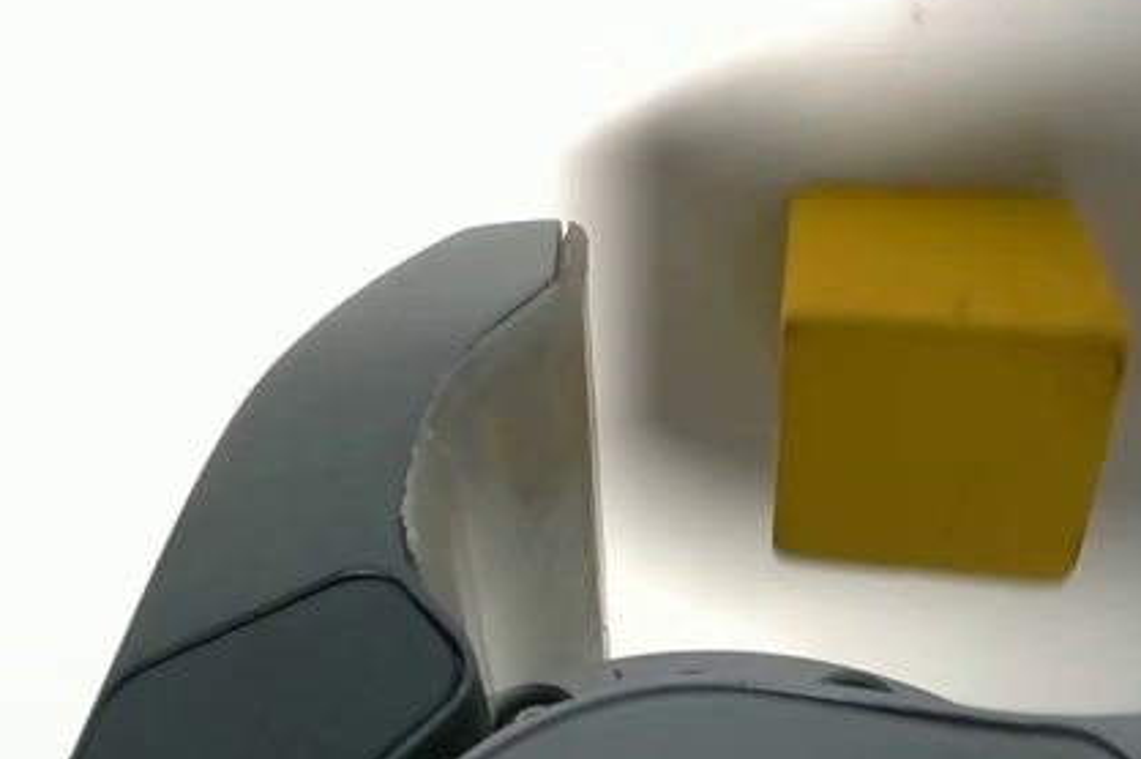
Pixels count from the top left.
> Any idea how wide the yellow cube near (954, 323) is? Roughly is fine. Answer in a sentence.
The breadth of the yellow cube near (954, 323) is about 4 cm.
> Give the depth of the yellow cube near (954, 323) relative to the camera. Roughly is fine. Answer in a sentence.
The estimated depth of the yellow cube near (954, 323) from the camera is 13 cm.
